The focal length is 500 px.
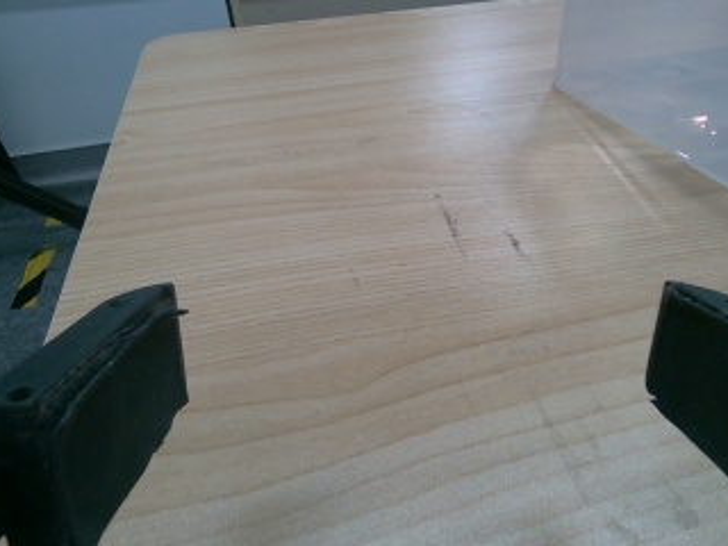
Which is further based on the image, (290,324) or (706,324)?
(290,324)

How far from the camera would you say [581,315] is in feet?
0.695

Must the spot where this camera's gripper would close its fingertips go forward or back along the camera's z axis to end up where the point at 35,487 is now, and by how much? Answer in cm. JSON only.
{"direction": "back", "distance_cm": 5.7}

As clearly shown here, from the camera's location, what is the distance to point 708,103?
0.848 feet

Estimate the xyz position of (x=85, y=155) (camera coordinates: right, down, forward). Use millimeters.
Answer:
(-826, -347, 1452)

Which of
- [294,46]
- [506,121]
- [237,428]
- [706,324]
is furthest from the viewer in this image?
[294,46]

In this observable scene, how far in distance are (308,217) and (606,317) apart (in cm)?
15.4

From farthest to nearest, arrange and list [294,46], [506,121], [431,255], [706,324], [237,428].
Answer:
[294,46], [506,121], [431,255], [237,428], [706,324]

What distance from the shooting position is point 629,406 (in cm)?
18.1

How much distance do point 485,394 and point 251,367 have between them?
3.68 inches

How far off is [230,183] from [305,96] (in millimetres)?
116

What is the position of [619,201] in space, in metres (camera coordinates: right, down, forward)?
(0.138, -0.039, 0.265)

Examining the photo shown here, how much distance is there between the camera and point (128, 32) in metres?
1.286

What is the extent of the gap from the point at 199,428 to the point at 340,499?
59mm

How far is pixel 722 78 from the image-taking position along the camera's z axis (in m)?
0.250

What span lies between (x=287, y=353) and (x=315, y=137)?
174 millimetres

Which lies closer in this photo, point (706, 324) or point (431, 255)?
point (706, 324)

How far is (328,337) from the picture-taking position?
210 mm

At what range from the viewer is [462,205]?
27.0 centimetres

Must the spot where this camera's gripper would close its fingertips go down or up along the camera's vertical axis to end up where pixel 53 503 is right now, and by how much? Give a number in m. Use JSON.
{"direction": "down", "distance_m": 0.020}

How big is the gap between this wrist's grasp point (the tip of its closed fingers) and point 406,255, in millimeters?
132

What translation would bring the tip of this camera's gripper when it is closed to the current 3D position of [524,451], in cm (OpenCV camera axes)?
(4.6, 5.4, 5.7)

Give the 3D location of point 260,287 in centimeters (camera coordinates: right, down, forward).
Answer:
(-4.9, 0.7, 23.3)

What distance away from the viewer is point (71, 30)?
1.257 meters

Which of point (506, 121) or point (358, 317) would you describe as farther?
point (506, 121)

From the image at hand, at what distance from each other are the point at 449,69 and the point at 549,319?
0.260 meters

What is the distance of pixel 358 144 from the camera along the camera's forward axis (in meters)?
0.319
